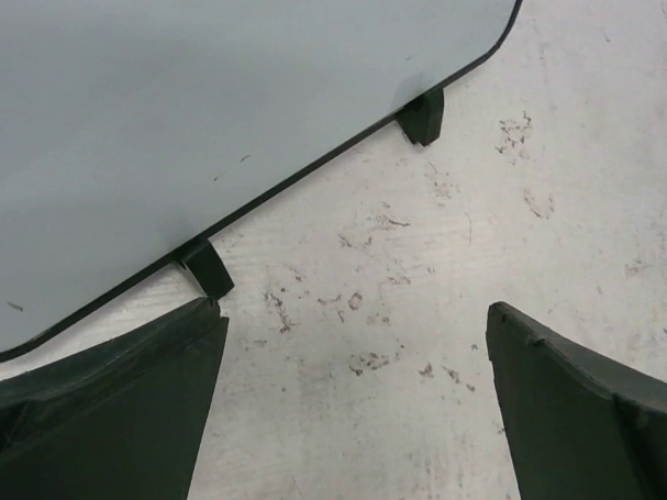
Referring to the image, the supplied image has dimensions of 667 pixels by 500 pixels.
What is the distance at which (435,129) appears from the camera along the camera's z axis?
257 mm

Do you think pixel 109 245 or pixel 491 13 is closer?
pixel 109 245

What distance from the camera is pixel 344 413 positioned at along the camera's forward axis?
236 millimetres

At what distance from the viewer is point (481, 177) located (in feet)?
0.929

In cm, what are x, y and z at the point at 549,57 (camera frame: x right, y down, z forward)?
(14.9, -13.2, 31.6)

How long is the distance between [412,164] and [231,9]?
6.03 inches

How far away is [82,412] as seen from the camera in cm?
8.0

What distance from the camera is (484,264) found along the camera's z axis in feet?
0.902

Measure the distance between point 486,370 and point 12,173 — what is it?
0.772 feet

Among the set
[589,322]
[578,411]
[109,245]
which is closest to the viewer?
[578,411]

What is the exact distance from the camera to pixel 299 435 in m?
0.228

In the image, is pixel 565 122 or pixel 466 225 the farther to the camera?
pixel 565 122

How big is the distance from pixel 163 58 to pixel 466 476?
243 mm

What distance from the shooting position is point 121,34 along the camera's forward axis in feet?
0.422

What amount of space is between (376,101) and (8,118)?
13.6 centimetres

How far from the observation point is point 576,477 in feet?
0.261

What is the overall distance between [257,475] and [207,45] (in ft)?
0.594

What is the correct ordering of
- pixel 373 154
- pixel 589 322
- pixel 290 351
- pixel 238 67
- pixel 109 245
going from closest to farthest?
pixel 238 67, pixel 109 245, pixel 290 351, pixel 373 154, pixel 589 322

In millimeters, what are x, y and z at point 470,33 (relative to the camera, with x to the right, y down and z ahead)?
(69, -108, 233)

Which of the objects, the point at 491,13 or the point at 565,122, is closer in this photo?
the point at 491,13

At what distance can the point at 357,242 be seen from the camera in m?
0.252

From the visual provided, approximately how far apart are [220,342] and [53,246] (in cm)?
7.2

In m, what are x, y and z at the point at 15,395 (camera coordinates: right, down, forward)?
(-0.049, 0.022, 0.076)
